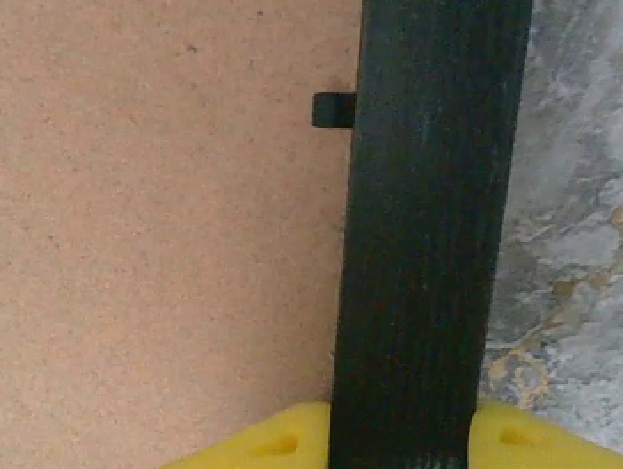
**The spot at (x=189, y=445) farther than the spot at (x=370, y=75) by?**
0.053m.

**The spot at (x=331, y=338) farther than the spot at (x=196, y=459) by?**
0.036m.

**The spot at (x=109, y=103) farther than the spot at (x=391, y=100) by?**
0.036m.

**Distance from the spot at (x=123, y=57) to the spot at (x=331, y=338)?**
0.055m.

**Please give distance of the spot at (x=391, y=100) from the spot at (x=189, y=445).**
0.080m.

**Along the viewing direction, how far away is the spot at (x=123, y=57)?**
0.109m.

